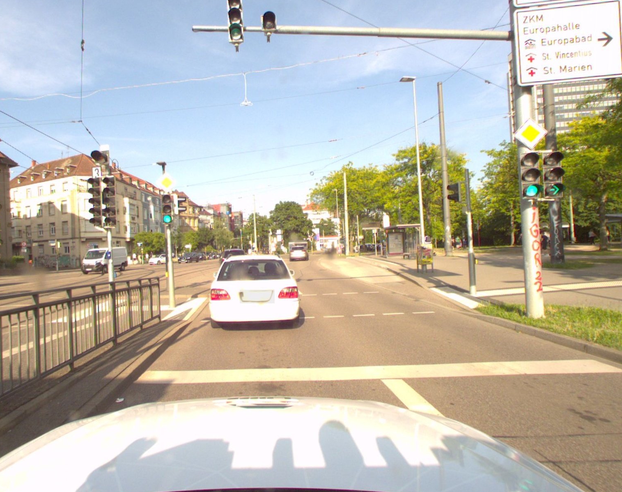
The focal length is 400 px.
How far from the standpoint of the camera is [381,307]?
10.3 metres

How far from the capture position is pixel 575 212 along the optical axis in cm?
6398

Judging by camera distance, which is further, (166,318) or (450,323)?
(166,318)

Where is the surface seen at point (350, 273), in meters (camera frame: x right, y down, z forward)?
(1.90, 1.46, 21.47)

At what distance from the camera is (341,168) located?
63745 millimetres

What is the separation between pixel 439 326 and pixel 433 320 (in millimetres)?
628

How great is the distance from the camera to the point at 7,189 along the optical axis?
40.3m

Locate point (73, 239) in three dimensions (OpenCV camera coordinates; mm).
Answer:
(-37355, -1048, 57513)

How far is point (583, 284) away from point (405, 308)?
5977 millimetres

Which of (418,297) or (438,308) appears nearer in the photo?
(438,308)

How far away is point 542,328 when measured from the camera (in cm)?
723

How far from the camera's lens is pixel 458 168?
40.6 m

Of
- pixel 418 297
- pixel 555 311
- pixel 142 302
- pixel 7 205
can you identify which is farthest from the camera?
pixel 7 205

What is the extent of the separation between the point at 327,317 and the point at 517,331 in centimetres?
352

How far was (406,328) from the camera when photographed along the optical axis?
7.77 metres

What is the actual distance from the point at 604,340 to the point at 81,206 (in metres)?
65.2

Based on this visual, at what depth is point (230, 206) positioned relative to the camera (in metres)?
36.8

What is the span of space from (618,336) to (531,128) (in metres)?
3.76

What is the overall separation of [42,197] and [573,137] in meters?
69.2

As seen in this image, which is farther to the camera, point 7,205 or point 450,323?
point 7,205

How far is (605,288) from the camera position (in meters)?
11.6

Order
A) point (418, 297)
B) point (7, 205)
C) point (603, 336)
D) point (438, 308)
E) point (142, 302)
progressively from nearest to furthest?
point (603, 336) → point (142, 302) → point (438, 308) → point (418, 297) → point (7, 205)

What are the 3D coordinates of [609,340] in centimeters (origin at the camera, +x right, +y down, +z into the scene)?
(399, 128, 611)
